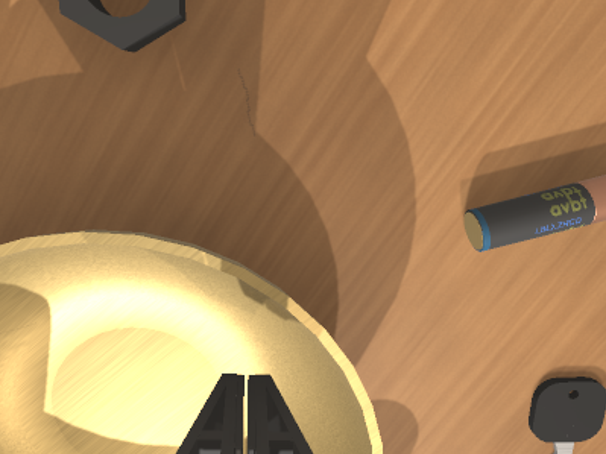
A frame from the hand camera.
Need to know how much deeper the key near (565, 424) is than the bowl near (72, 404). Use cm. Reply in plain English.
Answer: It's 2.9 cm deeper.
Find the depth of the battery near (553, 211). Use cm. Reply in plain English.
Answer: That's 16.2 cm.
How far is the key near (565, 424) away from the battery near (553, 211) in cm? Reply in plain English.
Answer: It comes to 9.2 cm.
